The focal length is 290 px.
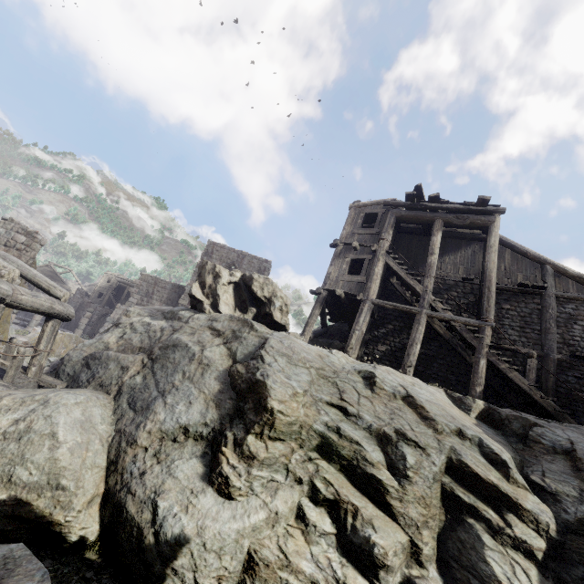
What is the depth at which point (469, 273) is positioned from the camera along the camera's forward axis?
1458 centimetres

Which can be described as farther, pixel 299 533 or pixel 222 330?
pixel 222 330

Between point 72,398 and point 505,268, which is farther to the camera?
point 505,268

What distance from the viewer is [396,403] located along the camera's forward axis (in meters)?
7.59

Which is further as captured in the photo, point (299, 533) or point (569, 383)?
point (569, 383)

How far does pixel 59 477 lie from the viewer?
18.1 feet

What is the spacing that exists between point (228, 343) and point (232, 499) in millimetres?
4025

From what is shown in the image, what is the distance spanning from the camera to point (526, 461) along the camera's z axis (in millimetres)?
7324

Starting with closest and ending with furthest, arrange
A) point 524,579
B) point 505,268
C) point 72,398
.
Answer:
point 524,579 < point 72,398 < point 505,268

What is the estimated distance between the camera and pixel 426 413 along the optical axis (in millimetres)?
7230

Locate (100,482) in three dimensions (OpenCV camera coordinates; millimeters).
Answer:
(-3984, 3965, 6086)

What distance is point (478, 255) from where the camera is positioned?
14.8 meters

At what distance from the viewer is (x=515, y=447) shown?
7.85 metres

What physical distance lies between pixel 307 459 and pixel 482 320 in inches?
361

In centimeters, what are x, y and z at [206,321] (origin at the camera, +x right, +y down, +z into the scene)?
(-286, 100, 980)

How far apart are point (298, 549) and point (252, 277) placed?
7655 mm

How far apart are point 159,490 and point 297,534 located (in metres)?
2.74

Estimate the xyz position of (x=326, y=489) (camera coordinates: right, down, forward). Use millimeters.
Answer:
(677, 3906, 5773)

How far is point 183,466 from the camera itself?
604 cm

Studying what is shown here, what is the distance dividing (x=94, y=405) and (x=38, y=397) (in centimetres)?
115

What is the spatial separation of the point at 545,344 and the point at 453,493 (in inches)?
375

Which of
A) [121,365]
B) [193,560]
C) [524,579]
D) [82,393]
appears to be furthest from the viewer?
[121,365]

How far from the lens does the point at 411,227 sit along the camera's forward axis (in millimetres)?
16578
